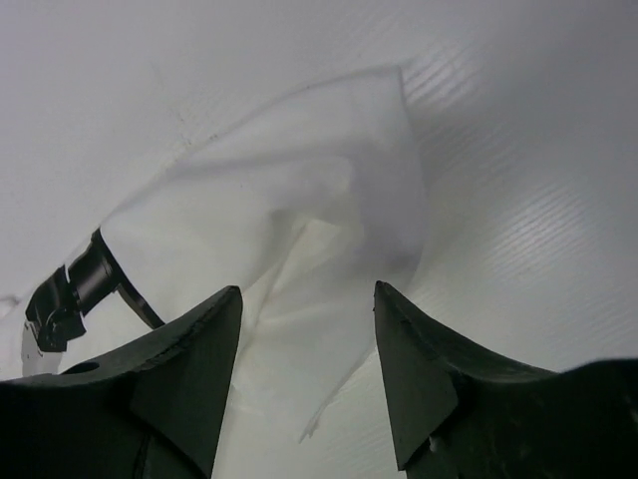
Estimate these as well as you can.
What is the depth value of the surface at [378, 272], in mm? Close to 223 millimeters.
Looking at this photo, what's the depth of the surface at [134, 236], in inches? 10.0 inches from the camera.
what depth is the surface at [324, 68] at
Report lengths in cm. About 19.9 centimeters.
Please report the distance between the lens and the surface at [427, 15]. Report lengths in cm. The depth is 18.2 centimeters.
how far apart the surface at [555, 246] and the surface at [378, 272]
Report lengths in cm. 9.1 centimeters
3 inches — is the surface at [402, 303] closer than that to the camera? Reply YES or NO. NO.
